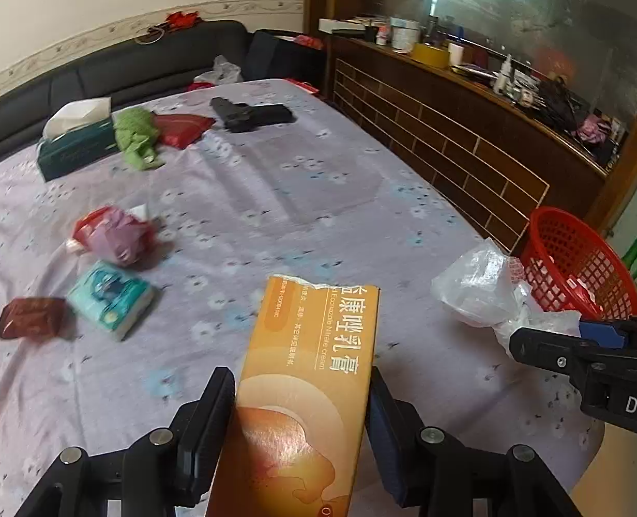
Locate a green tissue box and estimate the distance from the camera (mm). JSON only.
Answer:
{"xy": [74, 147], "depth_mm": 363}

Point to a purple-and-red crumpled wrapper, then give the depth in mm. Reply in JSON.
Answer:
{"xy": [115, 235], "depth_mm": 232}

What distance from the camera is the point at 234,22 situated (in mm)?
1219

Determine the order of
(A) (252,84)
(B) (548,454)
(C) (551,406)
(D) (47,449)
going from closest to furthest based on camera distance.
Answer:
(D) (47,449) < (B) (548,454) < (C) (551,406) < (A) (252,84)

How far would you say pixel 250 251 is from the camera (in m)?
0.288

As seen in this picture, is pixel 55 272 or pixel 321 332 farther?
pixel 55 272

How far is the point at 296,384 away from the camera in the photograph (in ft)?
0.328

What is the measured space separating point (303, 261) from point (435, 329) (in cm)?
13.0

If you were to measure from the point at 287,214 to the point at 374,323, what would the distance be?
0.236 metres

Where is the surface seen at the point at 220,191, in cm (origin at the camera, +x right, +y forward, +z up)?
(-11.1, 34.6, 7.8)

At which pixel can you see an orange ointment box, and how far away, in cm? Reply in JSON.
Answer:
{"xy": [304, 408], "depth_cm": 9.5}

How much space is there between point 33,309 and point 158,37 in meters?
1.467

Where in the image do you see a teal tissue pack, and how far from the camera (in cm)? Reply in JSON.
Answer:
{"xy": [110, 297], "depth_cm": 21.4}

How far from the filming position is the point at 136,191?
0.342 m

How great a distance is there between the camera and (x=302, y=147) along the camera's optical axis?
0.440m

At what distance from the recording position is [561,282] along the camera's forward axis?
0.806 ft

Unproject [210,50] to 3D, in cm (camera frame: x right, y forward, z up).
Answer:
(-47.0, 118.1, 98.1)

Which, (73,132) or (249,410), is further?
(73,132)

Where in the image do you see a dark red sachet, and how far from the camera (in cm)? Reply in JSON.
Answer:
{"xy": [30, 316], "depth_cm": 17.9}

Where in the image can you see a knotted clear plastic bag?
(485, 290)

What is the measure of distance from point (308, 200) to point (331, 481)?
0.299 meters

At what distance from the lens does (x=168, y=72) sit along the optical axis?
114.2cm

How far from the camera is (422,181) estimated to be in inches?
15.78
